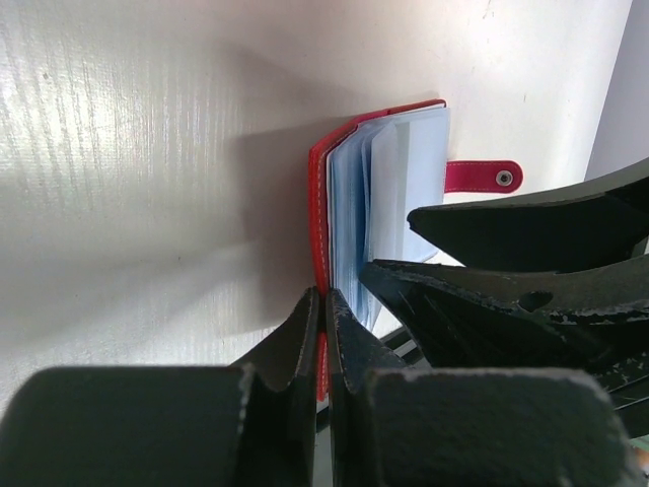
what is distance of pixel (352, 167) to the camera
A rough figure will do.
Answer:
From the viewpoint of this photo, pixel (352, 167) is 16 centimeters away.
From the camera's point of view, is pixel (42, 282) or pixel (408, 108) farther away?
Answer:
Of pixel (408, 108) and pixel (42, 282), the one with the larger depth is pixel (408, 108).
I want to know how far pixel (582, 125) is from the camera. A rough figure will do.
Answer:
Looking through the camera, pixel (582, 125) is about 55 centimeters away.
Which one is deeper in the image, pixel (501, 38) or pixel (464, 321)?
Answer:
Between pixel (501, 38) and pixel (464, 321), the one that lies farther from the camera is pixel (501, 38).
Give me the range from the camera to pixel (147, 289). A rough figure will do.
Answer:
The picture puts pixel (147, 289) at a depth of 13 centimeters.
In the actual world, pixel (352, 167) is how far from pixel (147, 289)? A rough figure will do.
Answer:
distance from pixel (352, 167) to pixel (147, 289) is roughly 9 centimeters
